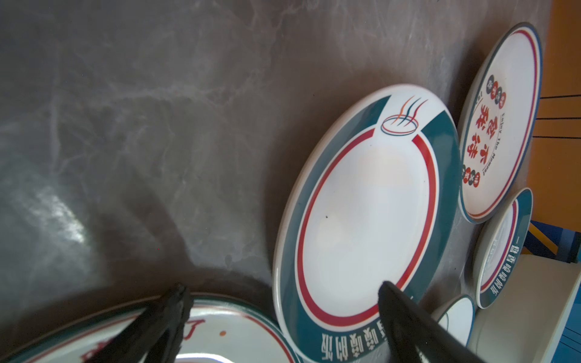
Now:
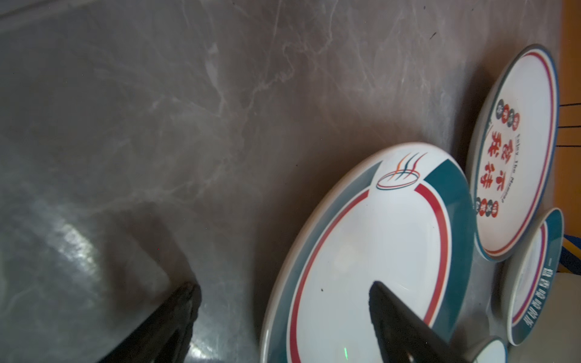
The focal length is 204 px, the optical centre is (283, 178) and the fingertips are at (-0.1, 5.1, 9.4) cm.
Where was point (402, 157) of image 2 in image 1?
[405, 100]
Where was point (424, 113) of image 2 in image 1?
[425, 73]
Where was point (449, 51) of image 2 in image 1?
[452, 17]
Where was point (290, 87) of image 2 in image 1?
[314, 17]
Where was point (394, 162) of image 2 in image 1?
[399, 104]
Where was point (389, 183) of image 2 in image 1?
[392, 127]
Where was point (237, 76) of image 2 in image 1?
out of view
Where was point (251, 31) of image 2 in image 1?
out of view
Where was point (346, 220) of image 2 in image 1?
[349, 159]
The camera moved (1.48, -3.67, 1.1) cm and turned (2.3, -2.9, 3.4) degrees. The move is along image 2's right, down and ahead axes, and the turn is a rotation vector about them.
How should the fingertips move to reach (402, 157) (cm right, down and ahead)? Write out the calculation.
Match in image 1: (405, 100)
Lens distortion: small
Without the rotation = (405, 100) rotated by (-2.3, 2.9, -3.4) degrees = (413, 99)
Disparity in y = 99 − 157 = -58 px
Pixels from centre = 99 − 178 = -79 px
Depth = (focal length × move down − pixels from centre × move ahead) / disparity = (204 × (-3.67) − (-79) × 1.1) / (-58) = (-748.68 − (-86.9)) / (-58) = -661.78 / (-58) = 11.4 cm
Right of the camera = (x − centre x) × depth / focal length = (402 − 283) × 11.4 / 204 = 6.7 cm
Down from the camera = (y − centre y) × depth / focal length = (157 − 178) × 11.4 / 204 = -1.2 cm
Offset = (right, down, depth) − fingertips = (6.7, -1.2, 11.4) − (-0.1, 5.1, 9.4) = (6.8, -6.3, 2.0) cm
Between the fingers? no
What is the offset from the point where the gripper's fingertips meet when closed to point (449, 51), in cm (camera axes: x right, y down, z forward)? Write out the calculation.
Match in image 1: (452, 17)
Lens distortion: small, but non-square pixels can throw off triangulation
Estimated depth ≈ 16.4 cm
Right of the camera ≈ 13.4 cm
Down from the camera ≈ -9.6 cm
Offset = (right, down, depth) − fingertips = (13.4, -9.6, 16.4) − (-0.1, 5.1, 9.4) = (13.5, -14.7, 7.0) cm
Between the fingers? no
